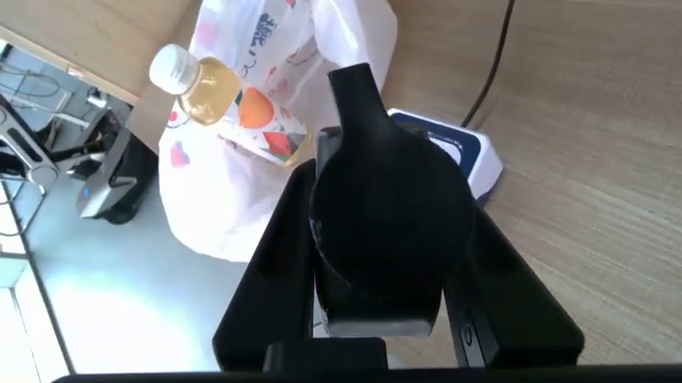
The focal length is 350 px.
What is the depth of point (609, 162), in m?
0.252
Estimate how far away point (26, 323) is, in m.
2.031
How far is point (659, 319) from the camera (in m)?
0.213
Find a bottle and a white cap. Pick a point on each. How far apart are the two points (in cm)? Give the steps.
Bottle: pixel (218, 100), depth ≈ 32.6 cm
White cap: pixel (174, 69), depth ≈ 29.8 cm
Offset across the image ≈ 3.4 cm
Depth offset = 32.6 - 29.8 = 2.8 cm
Total distance = √(offset across the image² + depth offset²) = √(3.4² + 2.8²) = 4.4 cm
